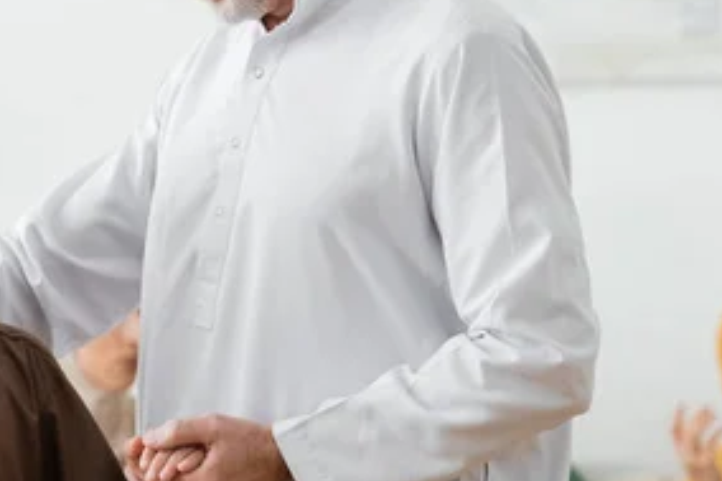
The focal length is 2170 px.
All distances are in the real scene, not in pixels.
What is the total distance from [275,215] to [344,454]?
0.25 m

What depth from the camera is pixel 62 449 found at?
7.07 feet

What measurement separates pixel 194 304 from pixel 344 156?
222 mm

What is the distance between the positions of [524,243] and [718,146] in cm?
228

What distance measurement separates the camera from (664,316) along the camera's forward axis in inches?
166

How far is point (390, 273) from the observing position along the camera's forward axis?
6.76ft

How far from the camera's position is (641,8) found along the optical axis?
418 centimetres

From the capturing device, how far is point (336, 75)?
212cm

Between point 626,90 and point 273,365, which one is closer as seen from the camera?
point 273,365

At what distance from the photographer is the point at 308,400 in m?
2.08

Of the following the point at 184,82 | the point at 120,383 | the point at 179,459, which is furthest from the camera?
the point at 120,383

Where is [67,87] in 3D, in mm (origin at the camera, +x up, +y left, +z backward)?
(317, 609, -4512)

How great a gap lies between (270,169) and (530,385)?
343 millimetres

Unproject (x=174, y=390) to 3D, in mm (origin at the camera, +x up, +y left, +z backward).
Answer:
(-150, 186, -2172)

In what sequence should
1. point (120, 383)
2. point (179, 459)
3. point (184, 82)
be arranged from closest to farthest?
point (179, 459) → point (184, 82) → point (120, 383)

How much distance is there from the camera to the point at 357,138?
2059 millimetres

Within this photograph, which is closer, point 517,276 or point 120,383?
point 517,276

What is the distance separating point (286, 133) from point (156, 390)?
0.30 m

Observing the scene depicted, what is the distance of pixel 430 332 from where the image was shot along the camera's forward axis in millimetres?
2083

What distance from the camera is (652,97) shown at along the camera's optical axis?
13.8ft

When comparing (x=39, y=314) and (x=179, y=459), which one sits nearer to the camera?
(x=179, y=459)

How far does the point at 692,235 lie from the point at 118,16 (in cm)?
126

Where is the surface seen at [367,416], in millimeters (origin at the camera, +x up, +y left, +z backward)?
(-158, -6, -1965)
